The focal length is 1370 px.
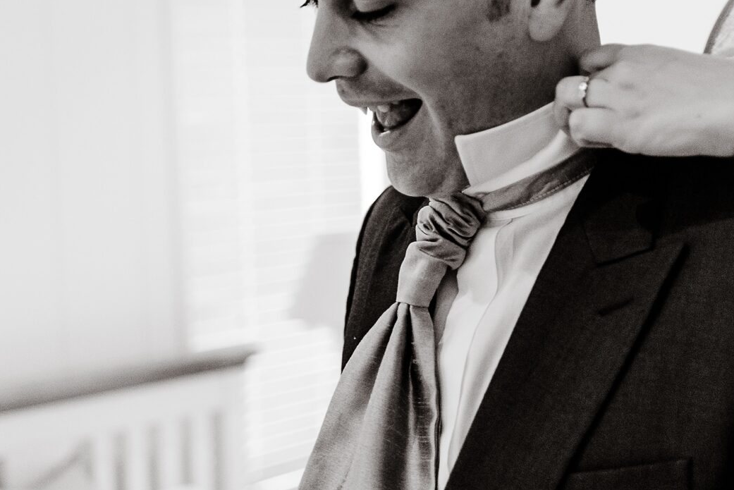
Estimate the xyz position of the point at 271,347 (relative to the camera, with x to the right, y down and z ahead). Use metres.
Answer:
(-0.27, 0.30, 4.09)

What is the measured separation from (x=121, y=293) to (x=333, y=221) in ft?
2.60

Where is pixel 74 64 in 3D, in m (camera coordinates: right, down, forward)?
(-0.73, -0.46, 3.58)

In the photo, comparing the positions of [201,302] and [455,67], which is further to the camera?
[201,302]

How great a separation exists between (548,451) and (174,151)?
2.97 meters

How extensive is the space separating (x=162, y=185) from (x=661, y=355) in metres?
2.98

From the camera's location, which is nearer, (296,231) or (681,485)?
(681,485)

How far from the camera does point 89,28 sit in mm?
3607

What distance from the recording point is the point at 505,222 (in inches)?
42.0

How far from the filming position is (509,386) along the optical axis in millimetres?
956

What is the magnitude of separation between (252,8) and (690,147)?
10.4 feet

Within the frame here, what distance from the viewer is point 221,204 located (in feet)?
13.0

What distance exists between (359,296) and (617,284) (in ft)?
1.27

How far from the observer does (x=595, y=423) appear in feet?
3.00

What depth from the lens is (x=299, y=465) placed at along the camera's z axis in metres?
4.18

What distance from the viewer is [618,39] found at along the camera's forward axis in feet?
13.8

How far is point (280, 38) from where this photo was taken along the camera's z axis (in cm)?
406

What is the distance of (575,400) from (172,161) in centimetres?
297

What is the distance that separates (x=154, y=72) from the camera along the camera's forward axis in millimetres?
3755

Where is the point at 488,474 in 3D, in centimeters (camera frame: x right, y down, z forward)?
(8, 16, 94)

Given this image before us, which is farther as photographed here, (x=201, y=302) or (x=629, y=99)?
(x=201, y=302)
